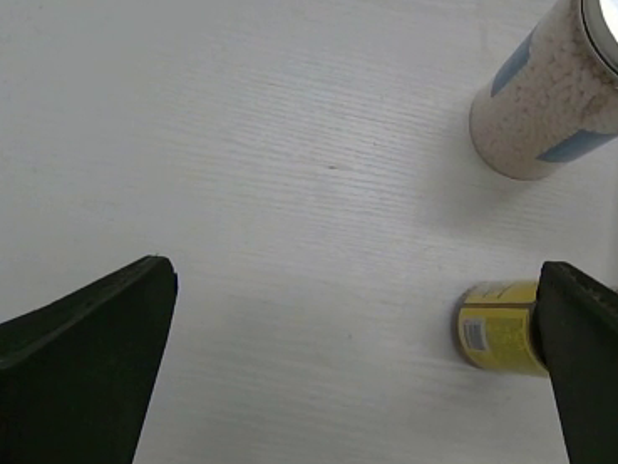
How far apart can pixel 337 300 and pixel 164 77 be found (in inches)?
5.66

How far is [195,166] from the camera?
33.7 centimetres

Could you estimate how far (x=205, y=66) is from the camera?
0.343m

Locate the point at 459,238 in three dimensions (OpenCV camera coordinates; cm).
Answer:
(7.8, 0.3, 33.6)

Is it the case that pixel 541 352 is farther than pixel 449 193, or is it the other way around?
pixel 449 193

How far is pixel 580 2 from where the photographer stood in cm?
20.8

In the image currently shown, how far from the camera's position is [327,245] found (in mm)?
334

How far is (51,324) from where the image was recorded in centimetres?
10.7

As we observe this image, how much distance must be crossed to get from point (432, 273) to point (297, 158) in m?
0.091

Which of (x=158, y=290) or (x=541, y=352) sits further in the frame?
(x=541, y=352)

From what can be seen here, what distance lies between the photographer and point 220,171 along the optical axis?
33.7 cm

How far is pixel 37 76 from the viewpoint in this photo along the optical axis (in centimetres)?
34.0

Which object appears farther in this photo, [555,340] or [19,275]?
[19,275]

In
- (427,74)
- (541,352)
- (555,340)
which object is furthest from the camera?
(427,74)

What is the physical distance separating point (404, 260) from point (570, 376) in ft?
0.696

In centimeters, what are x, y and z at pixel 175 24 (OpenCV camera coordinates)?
(-6.9, -10.8, 34.6)

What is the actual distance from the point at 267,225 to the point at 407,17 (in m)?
0.137

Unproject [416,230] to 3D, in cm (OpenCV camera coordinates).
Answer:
(5.6, -0.1, 33.6)

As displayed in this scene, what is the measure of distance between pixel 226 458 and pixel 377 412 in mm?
74

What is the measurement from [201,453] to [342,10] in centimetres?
23.5

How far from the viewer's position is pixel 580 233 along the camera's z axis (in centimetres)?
33.9

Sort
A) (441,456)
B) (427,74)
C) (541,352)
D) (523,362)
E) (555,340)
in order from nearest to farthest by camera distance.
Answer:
(555,340), (541,352), (523,362), (441,456), (427,74)

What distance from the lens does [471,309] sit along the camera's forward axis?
302 mm
